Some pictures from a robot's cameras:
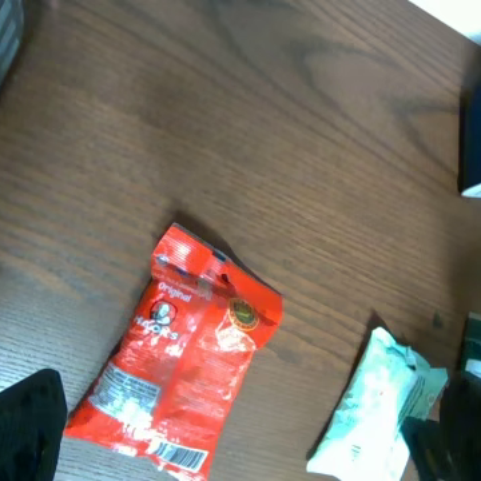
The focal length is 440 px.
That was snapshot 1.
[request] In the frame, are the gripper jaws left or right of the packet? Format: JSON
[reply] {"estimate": "right"}
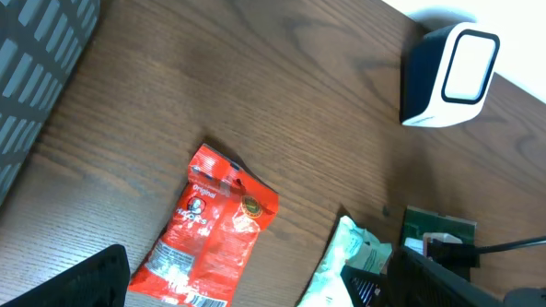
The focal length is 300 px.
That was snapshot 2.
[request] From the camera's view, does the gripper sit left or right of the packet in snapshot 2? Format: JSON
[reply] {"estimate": "right"}
